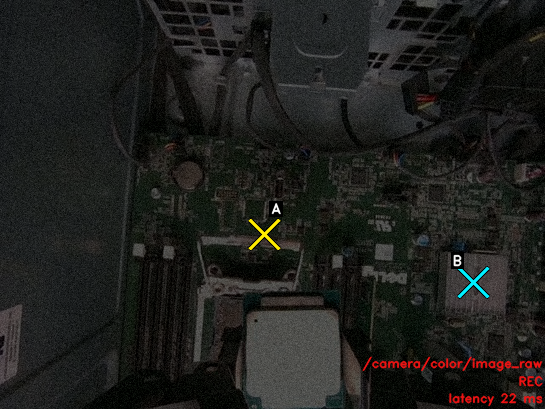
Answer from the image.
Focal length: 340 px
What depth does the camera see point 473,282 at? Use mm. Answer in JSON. {"value_mm": 234}
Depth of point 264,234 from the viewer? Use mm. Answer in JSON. {"value_mm": 246}
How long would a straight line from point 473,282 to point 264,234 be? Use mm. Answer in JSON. {"value_mm": 151}
